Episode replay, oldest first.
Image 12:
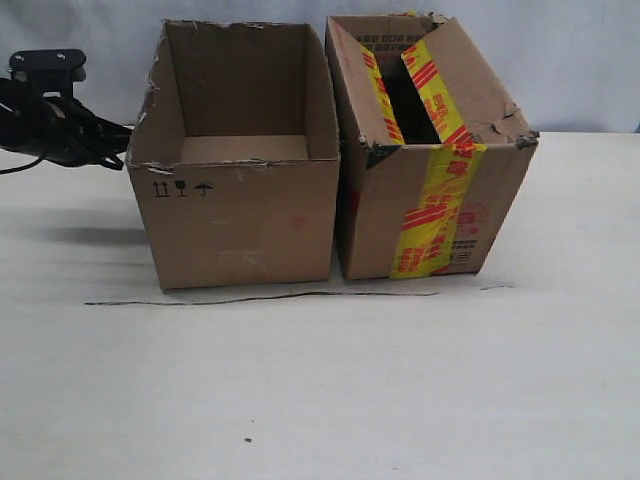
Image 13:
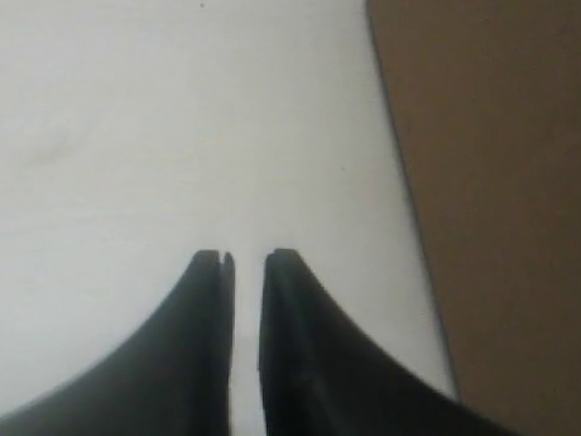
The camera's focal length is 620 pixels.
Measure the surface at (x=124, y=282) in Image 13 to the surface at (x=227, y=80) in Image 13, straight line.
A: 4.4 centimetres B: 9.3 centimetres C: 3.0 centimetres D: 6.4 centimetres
B
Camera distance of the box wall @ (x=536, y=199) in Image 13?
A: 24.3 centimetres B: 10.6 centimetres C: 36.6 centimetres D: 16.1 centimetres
D
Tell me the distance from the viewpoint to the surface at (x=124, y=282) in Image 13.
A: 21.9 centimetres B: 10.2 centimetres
A
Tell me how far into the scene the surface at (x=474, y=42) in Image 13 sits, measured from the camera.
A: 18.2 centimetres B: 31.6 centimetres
A
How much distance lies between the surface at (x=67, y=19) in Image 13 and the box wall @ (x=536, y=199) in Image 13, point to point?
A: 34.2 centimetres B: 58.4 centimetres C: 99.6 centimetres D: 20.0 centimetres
D
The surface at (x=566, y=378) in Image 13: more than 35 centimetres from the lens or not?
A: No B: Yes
A
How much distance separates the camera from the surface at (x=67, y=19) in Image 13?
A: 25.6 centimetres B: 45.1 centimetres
A
